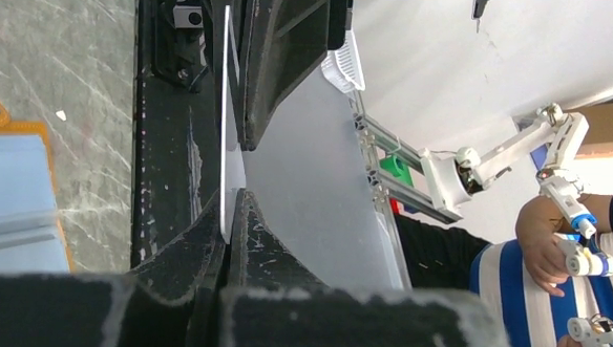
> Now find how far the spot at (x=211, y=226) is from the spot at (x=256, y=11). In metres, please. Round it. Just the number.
0.07
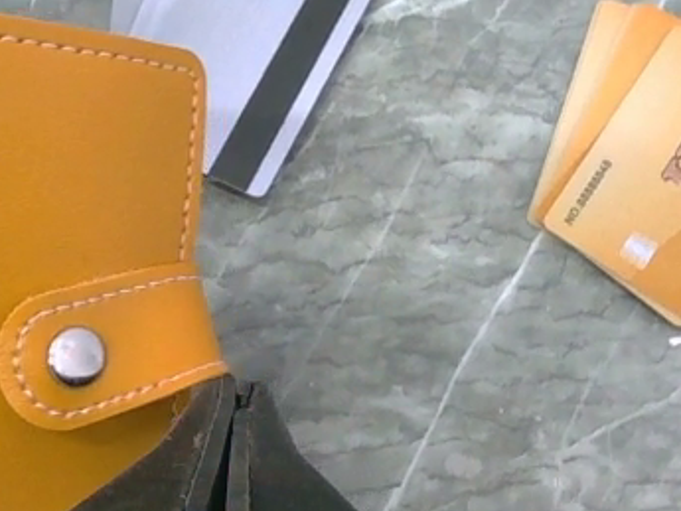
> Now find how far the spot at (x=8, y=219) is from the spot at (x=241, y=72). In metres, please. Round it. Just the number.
0.15
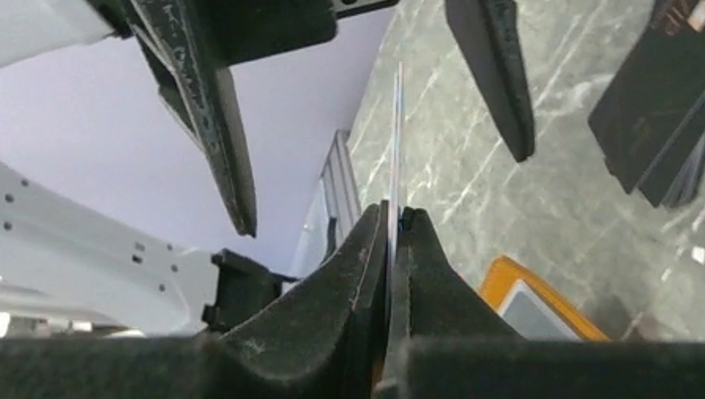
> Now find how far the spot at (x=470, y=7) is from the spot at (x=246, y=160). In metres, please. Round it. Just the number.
0.07
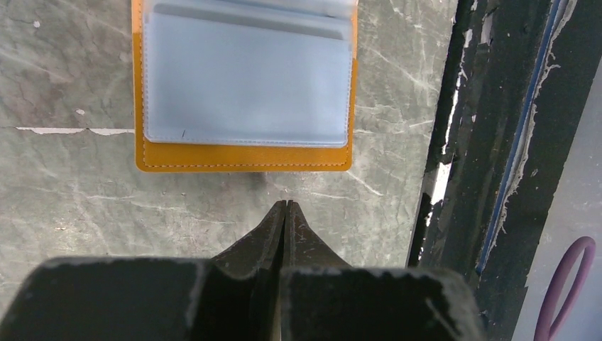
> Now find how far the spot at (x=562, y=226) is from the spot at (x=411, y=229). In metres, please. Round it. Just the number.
0.15
